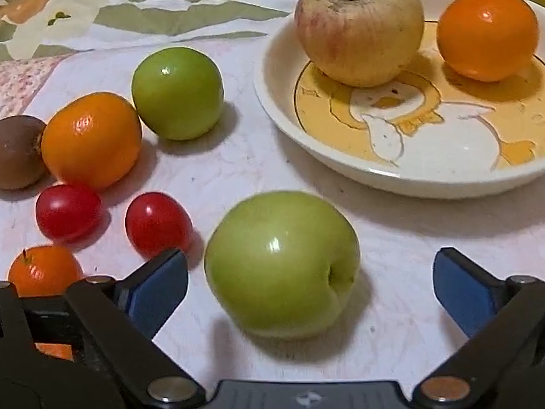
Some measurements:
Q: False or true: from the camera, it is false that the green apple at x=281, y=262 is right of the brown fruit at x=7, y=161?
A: false
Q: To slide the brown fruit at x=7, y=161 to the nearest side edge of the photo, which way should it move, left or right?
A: left
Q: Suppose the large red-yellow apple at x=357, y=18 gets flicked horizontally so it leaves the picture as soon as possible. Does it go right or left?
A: right
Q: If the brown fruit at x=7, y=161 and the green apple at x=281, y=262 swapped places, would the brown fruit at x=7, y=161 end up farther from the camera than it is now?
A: no
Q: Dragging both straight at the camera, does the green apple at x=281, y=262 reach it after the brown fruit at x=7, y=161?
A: no
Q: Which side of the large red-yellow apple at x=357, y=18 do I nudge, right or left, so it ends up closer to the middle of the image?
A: right
